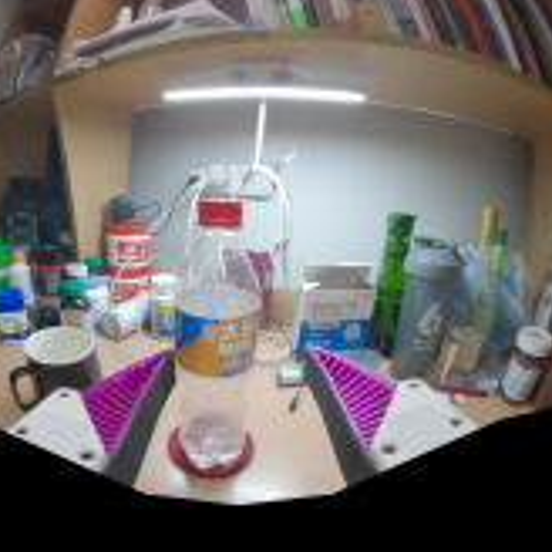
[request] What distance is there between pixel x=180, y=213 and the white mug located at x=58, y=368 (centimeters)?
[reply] 53.9 centimeters
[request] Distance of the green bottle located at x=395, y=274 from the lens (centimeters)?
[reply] 48.0 centimeters
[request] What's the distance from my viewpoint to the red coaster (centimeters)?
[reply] 23.1 centimeters
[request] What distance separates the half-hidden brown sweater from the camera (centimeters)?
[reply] I'd need a view that shows the half-hidden brown sweater, and this one doesn't.
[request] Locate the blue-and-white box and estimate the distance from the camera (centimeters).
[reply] x=341, y=301, 46.9 centimeters
